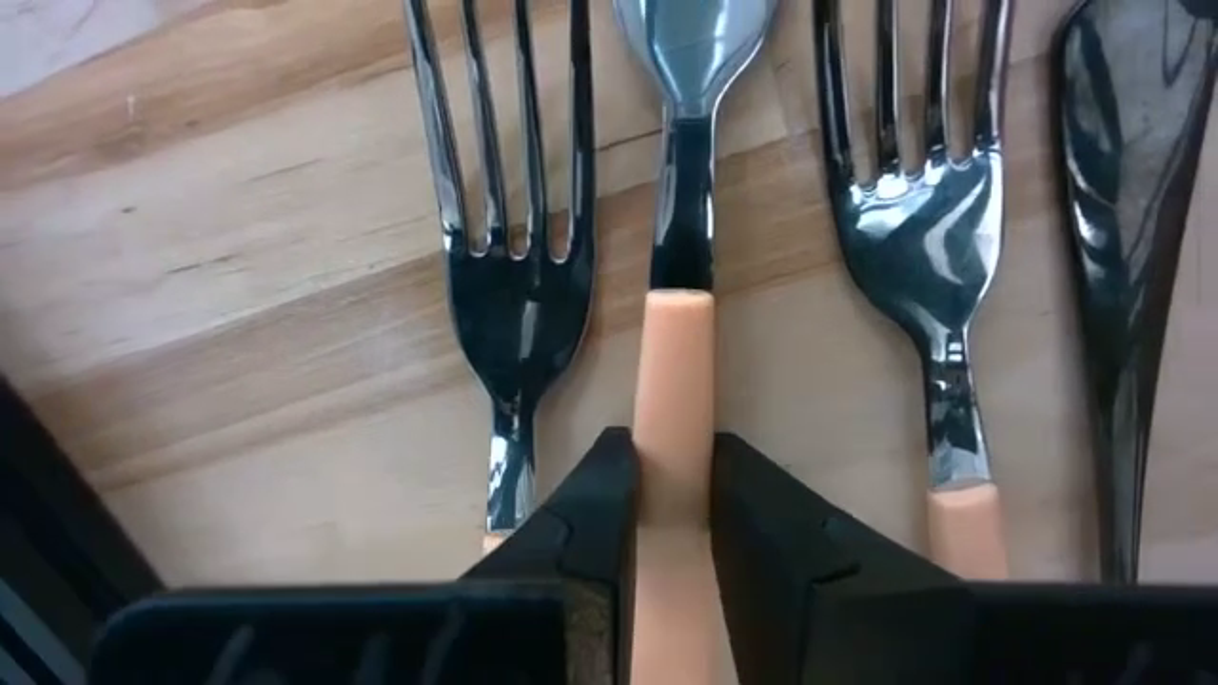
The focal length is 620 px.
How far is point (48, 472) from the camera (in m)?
0.118
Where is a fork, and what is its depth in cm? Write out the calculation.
Pixel: (518, 288)
Edge pixels: (447, 276), (593, 265)
Apparent size = √((593 - 447)² + (276 - 265)²) = 146 px
Physical size ≈ 2.3 cm
Depth = focal length · physical size / apparent size = 620 · 2.3 / 146 = 9.8 cm
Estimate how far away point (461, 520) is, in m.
0.116
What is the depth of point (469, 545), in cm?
11.8
